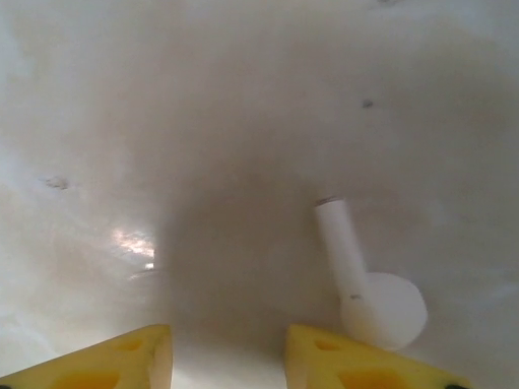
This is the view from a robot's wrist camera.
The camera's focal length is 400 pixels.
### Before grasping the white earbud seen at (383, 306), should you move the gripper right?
yep

